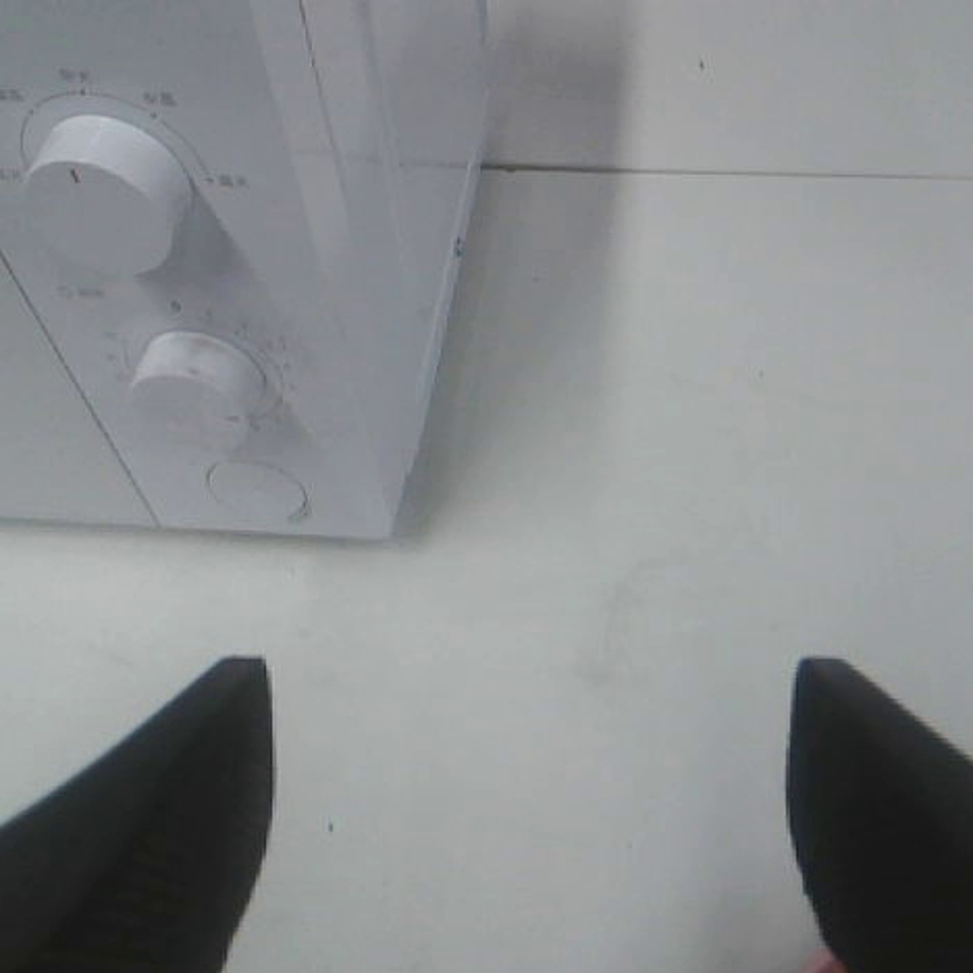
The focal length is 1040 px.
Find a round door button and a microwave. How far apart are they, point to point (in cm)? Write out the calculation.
Round door button: at (109, 196), depth: about 25.3 cm
Microwave: at (165, 223), depth: about 25.9 cm
Difference across the image: about 1.2 cm
Depth difference = 25.9 - 25.3 = 0.6 cm
Total distance = sqrt(difference across the image^2 + depth difference^2) = sqrt(1.2^2 + 0.6^2) = 1.3 cm
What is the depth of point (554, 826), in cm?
34.1
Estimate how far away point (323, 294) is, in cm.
29.6
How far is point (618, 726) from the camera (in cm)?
36.2
